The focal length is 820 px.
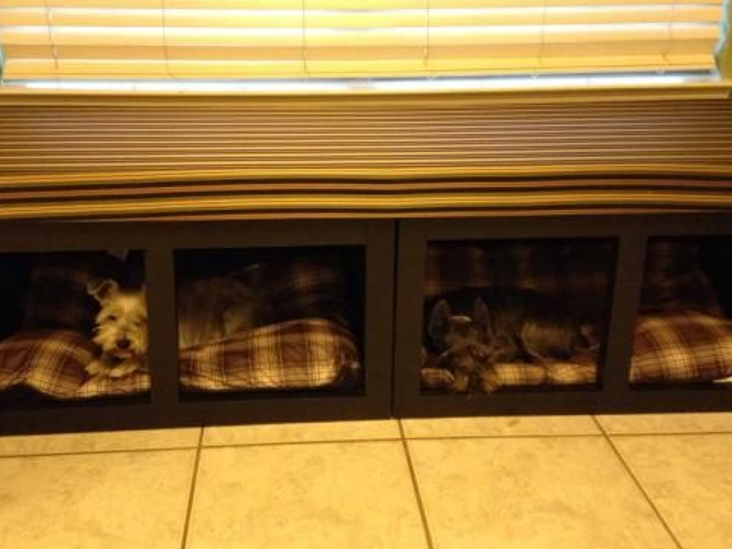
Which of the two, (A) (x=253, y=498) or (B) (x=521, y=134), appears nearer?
(A) (x=253, y=498)

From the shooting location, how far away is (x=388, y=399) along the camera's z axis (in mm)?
1875

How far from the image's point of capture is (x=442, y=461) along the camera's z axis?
1.74 meters

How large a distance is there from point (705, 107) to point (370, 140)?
1003 millimetres

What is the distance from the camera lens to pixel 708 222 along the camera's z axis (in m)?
1.79

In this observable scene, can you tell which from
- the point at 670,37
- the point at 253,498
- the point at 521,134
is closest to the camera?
the point at 253,498

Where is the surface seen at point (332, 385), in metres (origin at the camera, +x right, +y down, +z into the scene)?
(-0.08, 0.25, 1.87)

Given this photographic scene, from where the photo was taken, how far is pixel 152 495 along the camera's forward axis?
5.29 feet

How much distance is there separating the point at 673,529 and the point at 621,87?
4.08 feet

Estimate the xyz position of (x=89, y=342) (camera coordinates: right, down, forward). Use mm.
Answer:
(-671, 166, 1961)

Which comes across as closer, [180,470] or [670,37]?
[180,470]

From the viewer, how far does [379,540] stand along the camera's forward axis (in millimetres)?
1506

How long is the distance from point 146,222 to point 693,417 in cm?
131

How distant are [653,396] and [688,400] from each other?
9cm

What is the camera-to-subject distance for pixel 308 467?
67.1 inches

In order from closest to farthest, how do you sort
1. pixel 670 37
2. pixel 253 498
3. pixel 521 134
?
pixel 253 498 < pixel 521 134 < pixel 670 37

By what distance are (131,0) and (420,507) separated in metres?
1.48

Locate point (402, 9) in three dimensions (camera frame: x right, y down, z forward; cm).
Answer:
(10, -72, 220)

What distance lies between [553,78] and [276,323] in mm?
1050

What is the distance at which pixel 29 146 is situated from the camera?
1.78m

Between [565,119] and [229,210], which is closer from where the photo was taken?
[229,210]

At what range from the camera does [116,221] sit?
1.65m

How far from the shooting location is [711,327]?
202 centimetres
